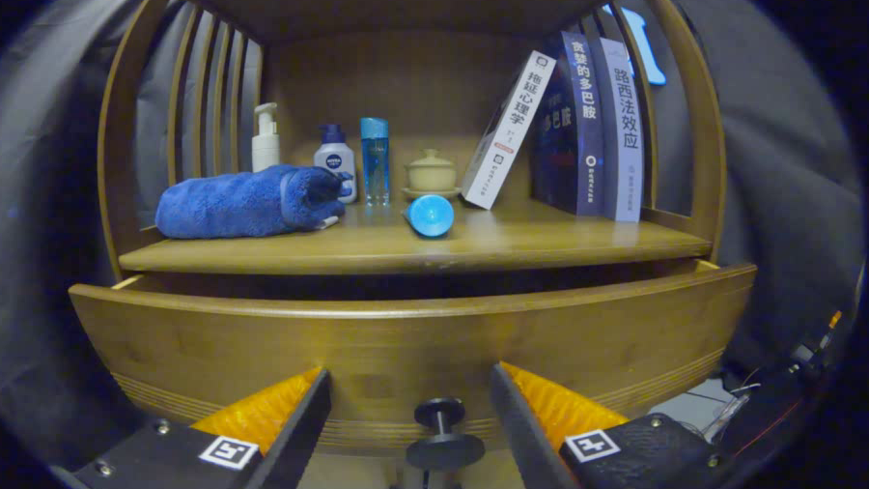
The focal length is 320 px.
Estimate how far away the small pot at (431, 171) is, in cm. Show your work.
Physical size ≈ 6.6 cm
Edges: (406, 170), (455, 170)
Size in the image = 455 - 406 = 49 px
Depth = focal length * physical size / size in the image = 320 * 6.6 / 49 = 43.1 cm
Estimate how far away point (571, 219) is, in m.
0.301
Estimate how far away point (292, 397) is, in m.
0.113
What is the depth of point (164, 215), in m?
0.228
